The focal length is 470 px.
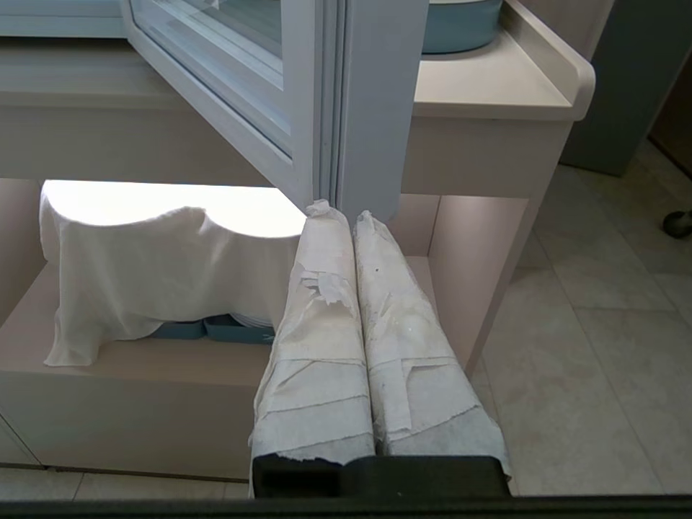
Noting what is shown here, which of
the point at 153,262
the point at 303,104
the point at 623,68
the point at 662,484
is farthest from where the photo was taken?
the point at 623,68

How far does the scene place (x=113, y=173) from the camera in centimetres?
49.5

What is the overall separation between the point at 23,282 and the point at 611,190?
1.980m

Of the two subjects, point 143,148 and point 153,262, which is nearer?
point 143,148

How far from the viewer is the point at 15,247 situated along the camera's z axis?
33.02 inches

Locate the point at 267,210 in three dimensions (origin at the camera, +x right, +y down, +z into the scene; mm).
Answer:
(-119, -73, 696)

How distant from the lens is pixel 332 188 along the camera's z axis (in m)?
0.227

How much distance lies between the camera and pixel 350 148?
0.212 m

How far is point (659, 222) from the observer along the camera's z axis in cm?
179.4

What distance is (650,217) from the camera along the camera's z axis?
5.940 feet

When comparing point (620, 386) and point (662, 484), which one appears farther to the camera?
point (620, 386)

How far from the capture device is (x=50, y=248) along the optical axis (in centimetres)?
77.7

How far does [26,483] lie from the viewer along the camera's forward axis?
98.2 centimetres

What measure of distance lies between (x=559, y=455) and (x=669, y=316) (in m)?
0.647

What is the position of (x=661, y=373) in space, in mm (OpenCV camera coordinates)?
(850, 310, 1331)

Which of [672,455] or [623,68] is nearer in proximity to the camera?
[672,455]

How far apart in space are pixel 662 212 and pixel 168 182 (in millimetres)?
1918

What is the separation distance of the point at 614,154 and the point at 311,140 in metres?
2.160

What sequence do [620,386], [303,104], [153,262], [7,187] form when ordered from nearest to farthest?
[303,104] < [153,262] < [7,187] < [620,386]

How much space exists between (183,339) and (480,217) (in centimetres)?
53.8

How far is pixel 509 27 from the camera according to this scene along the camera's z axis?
58.0 cm

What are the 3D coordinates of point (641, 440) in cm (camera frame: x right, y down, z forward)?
(71.6, 44.0, 119.1)

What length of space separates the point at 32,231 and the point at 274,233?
572 mm
